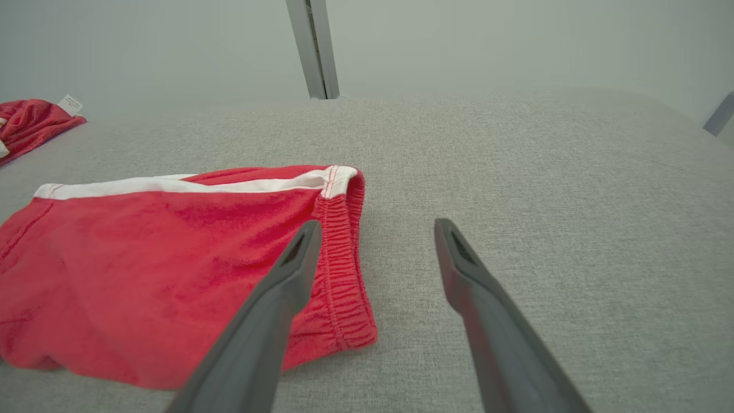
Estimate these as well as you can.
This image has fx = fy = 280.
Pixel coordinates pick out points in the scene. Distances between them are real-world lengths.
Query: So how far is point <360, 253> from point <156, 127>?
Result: Roughly 36.1 cm in a straight line.
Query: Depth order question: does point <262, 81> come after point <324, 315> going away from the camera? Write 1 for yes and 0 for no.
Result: 1
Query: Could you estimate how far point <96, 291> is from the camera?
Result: Approximately 16.2 cm.
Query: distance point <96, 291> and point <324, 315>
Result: I'd say 14.3 cm.
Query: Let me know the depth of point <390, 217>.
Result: It's roughly 22.1 cm from the lens.
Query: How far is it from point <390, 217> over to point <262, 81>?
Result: Approximately 61.3 cm.
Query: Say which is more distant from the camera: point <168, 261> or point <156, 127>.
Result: Looks like point <156, 127>.
